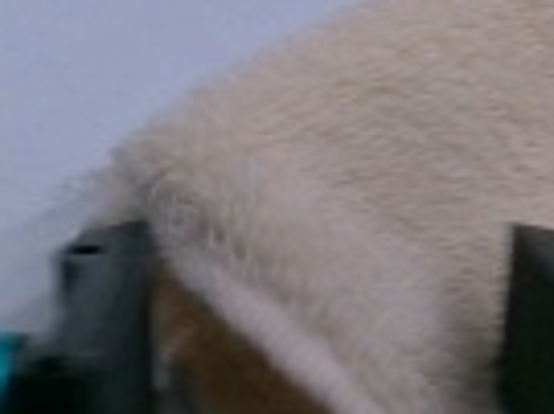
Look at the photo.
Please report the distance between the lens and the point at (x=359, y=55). 4.8in
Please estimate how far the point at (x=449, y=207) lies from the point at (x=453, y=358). 0.8in
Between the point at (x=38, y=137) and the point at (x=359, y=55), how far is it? 1.8in
